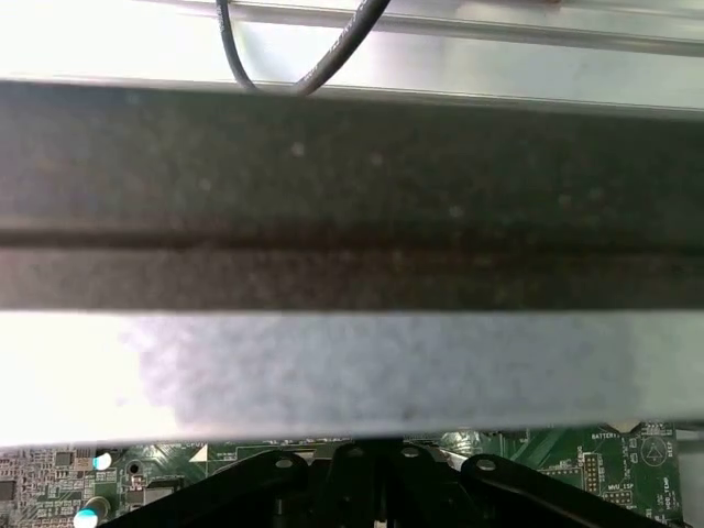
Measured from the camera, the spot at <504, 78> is 22.9 cm away.
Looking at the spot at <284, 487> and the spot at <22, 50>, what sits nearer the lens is the spot at <284, 487>.
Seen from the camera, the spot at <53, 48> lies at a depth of 19.4 cm.
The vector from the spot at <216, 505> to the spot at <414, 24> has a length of 23.1 cm.
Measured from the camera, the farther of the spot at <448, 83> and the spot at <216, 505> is the spot at <448, 83>.
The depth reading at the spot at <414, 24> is 22.4 cm.
